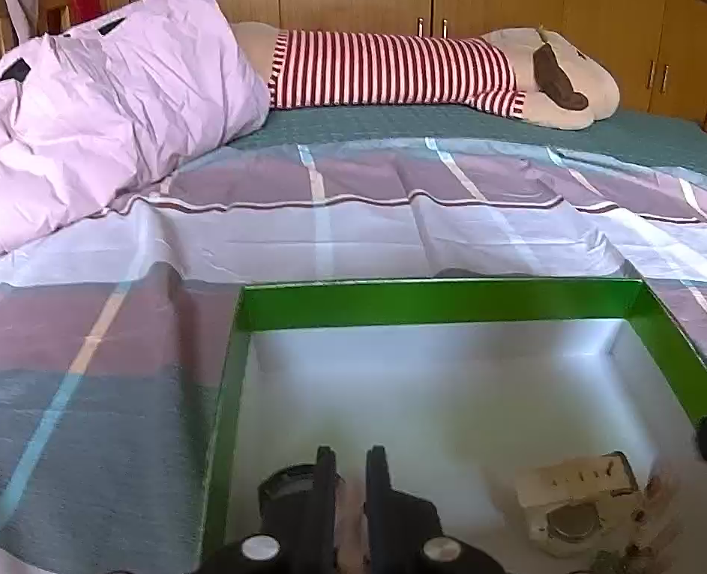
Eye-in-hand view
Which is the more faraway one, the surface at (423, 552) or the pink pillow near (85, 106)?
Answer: The pink pillow near (85, 106).
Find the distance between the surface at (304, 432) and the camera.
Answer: 27.0 centimeters.
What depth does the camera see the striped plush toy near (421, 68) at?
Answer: 89.8 centimeters.
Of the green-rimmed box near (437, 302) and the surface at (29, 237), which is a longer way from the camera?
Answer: The surface at (29, 237).
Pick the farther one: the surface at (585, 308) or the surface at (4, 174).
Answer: The surface at (4, 174).
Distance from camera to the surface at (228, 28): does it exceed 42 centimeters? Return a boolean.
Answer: True
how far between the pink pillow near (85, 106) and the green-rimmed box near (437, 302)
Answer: 50.7 centimeters.
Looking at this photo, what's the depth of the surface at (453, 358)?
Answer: 31.1 centimeters.
